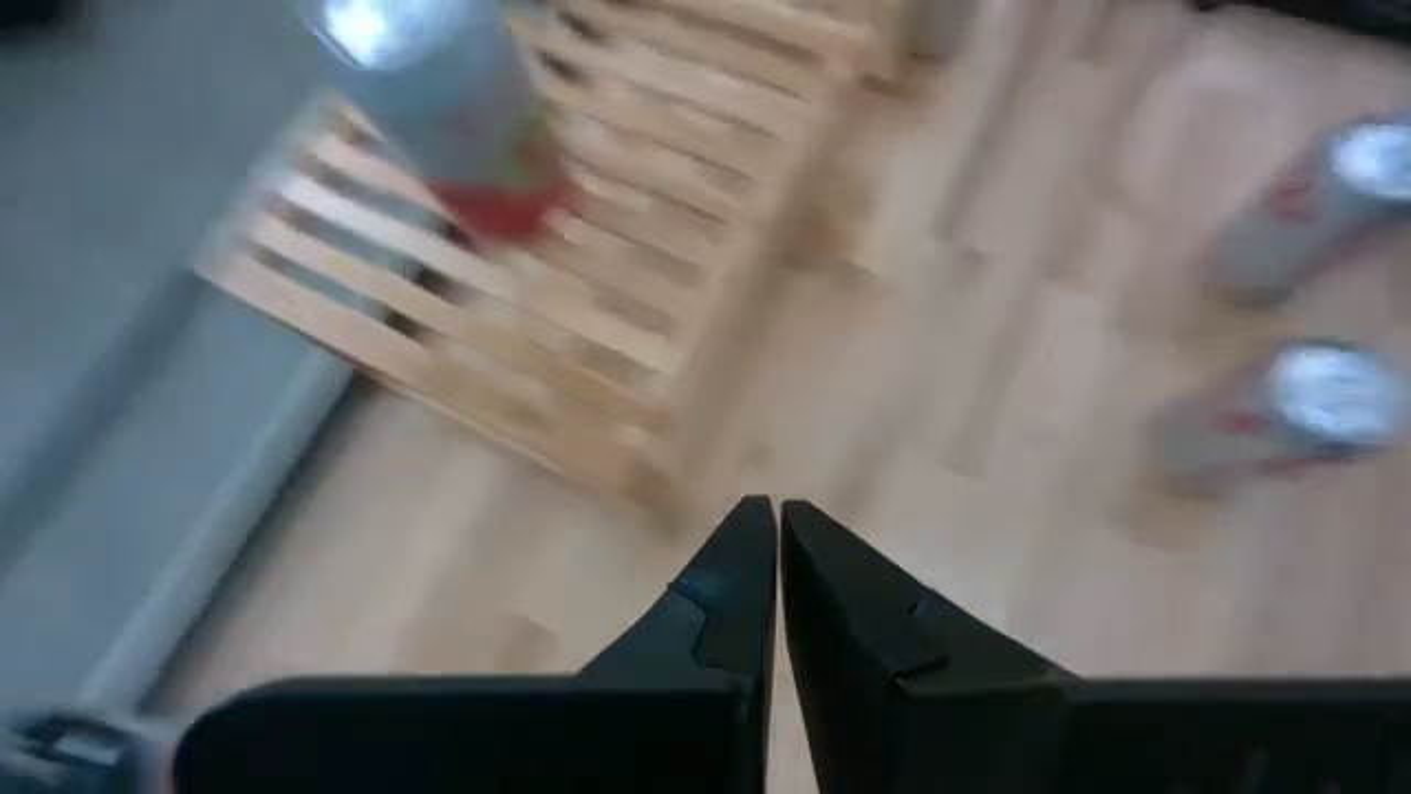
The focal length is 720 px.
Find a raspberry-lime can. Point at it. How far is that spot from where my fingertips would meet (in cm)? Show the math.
Where the fingertips would meet: at (778, 528), depth: about 11.0 cm
Raspberry-lime can: at (1339, 190), depth: about 37.2 cm
Ahead = object depth - fingertip depth = 37.2 - 11.0 = 26.2 cm
Right of the fingertips: about 32.0 cm
Down from the fingertips: about -13.1 cm
Total distance = sqrt(ahead^2 + right^2 + down^2) = sqrt(26.2^2 + 32.0^2 + (-13.1)^2) = 43.4 cm
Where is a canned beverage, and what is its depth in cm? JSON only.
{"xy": [433, 76], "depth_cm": 24.2}
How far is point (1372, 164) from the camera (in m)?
0.366
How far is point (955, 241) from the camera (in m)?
0.509
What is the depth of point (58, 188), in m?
1.675
